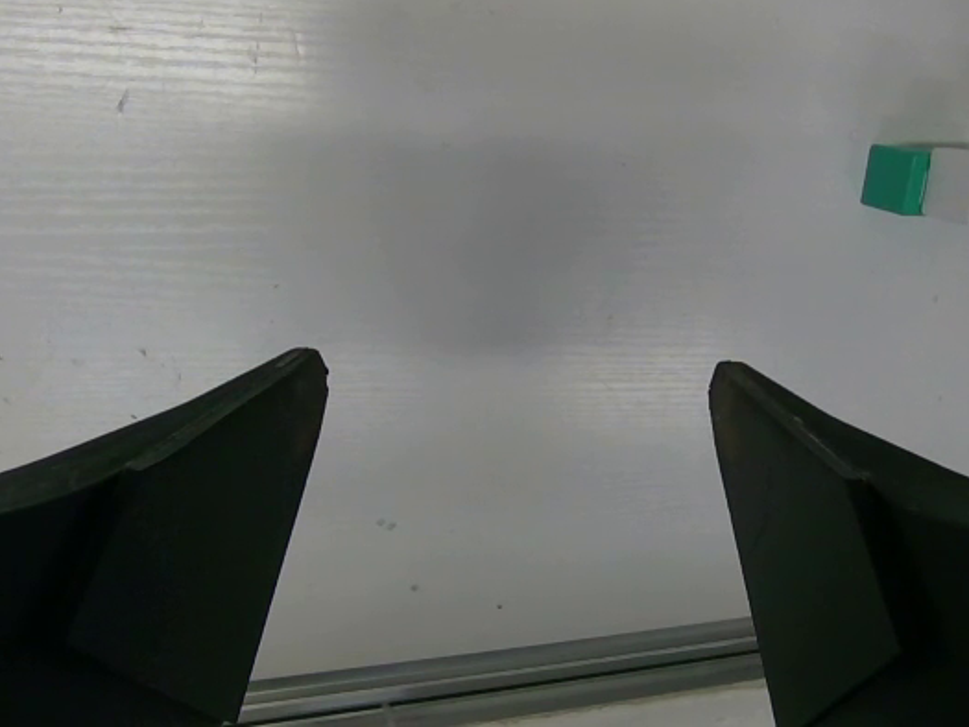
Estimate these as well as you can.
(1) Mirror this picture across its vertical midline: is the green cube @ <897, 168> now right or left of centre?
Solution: Left
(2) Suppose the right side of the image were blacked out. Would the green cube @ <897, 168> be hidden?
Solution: Yes
